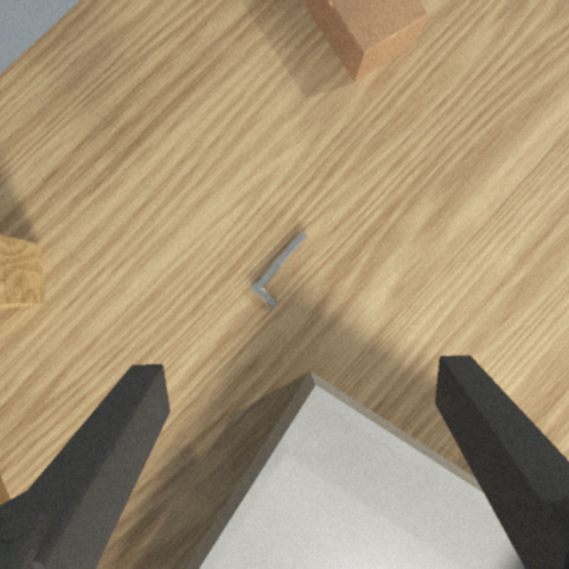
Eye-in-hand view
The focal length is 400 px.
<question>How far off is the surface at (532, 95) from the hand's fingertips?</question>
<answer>Around 0.200 m to the surface at (532, 95).</answer>
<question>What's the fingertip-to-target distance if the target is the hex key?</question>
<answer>0.087 m away.</answer>
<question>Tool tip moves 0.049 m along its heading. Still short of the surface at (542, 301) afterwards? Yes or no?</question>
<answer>yes</answer>
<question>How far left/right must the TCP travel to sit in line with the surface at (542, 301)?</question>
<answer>Estimate: 0.125 m right.</answer>
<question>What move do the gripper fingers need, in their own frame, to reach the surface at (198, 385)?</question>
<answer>Looks like 0.050 m left, 0.043 m down and 0.067 m forward.</answer>
